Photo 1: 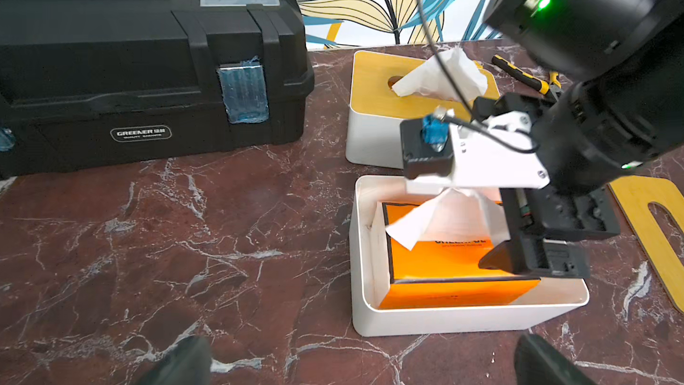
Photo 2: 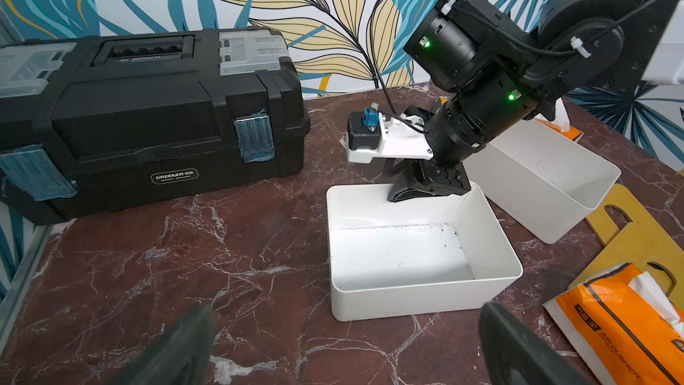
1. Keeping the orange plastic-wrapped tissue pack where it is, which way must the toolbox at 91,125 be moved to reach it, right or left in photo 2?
right
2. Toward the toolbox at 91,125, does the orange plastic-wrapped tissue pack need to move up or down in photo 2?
up
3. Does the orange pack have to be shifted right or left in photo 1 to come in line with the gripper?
left
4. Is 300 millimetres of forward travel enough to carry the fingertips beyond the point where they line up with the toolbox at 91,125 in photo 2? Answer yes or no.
yes
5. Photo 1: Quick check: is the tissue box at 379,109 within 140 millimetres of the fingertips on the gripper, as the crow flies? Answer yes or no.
no
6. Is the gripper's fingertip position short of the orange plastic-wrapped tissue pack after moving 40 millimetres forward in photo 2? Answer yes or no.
yes
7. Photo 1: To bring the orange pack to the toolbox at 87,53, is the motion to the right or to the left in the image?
left
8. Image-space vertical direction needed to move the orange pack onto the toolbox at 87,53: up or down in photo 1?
up
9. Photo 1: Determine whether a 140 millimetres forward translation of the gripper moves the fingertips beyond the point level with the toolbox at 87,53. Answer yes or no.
no
